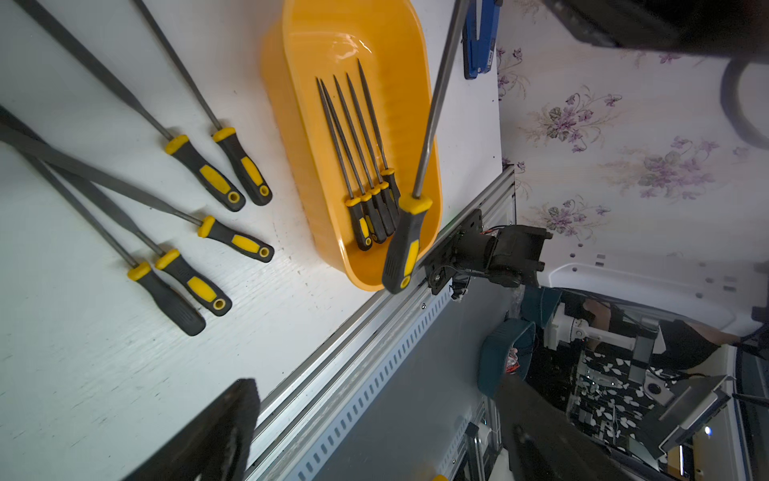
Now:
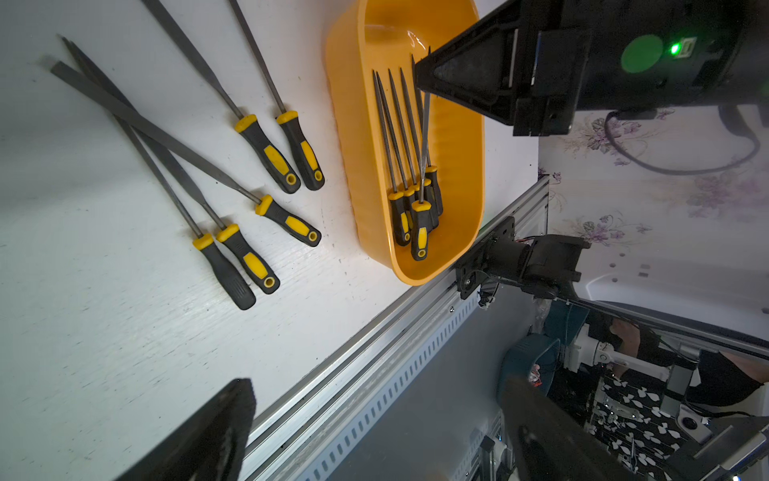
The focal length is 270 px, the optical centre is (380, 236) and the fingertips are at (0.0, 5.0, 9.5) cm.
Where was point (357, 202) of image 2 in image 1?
[309, 213]
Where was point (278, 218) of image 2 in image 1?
[223, 238]
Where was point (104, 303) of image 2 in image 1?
[30, 348]
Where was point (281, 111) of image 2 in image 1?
[217, 128]
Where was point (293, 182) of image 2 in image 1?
[236, 199]
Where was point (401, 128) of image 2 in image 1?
[353, 133]
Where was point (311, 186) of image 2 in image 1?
[258, 202]
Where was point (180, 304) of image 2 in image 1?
[122, 338]
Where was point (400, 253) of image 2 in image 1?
[360, 260]
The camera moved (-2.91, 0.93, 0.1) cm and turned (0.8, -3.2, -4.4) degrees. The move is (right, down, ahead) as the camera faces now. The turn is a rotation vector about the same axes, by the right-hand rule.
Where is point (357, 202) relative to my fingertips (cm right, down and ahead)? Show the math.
Same point in image 1: (309, 213)
Lens distortion: small
Corrected for the turn = (309, 213) rotated by (-0.8, 3.2, 4.4) degrees = (327, 212)
Disparity in x = 327 - 357 = -30 px
Pixels from centre = 327 - 380 = -53 px
Depth = (focal length * move right - pixels from centre * move ahead) / disparity = (270 * (-2.91) - (-53) * 0.1) / (-30) = (-785.7 - (-5.3)) / (-30) = -780.4 / (-30) = 26.0 cm
Right of the camera: about -2.2 cm
Down from the camera: about -3.1 cm
From the fingertips = (right, down, depth) - fingertips = (-2.2, -3.1, 26.0) - (0.0, 5.0, 9.5) = (-2.2, -8.1, 16.5) cm
Is that point where the fingertips would close? no
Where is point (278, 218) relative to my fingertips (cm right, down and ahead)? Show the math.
Same point in image 1: (223, 238)
Lens distortion: small
Corrected for the turn = (223, 238) rotated by (-0.8, 3.2, 4.4) degrees = (243, 231)
Disparity in x = 243 - 278 = -35 px
Pixels from centre = 243 - 380 = -137 px
Depth = (focal length * move right - pixels from centre * move ahead) / disparity = (270 * (-2.91) - (-137) * 0.1) / (-35) = (-785.7 - (-13.7)) / (-35) = -772 / (-35) = 22.1 cm
Right of the camera = (x - centre x) * depth / focal length = (278 - 380) * 22.1 / 270 = -8.3 cm
Down from the camera = (y - centre y) * depth / focal length = (218 - 236) * 22.1 / 270 = -1.5 cm
From the fingertips = (right, down, depth) - fingertips = (-8.3, -1.5, 22.1) - (0.0, 5.0, 9.5) = (-8.3, -6.5, 12.6) cm
Is that point where the fingertips would close? no
